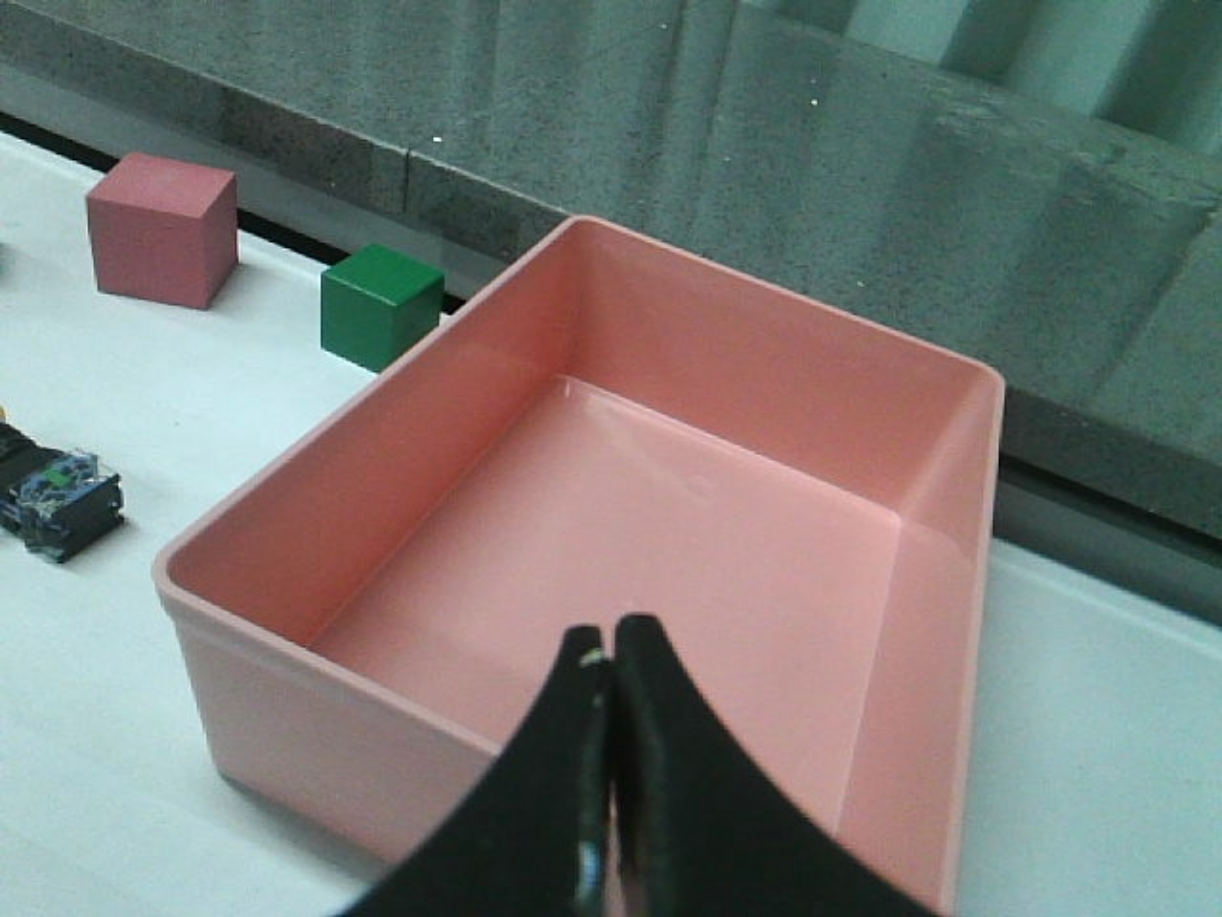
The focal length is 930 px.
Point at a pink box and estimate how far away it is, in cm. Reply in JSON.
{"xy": [344, 755], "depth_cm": 27.2}
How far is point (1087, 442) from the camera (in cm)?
47.5
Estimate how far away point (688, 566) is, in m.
0.450
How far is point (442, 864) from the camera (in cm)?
6.7
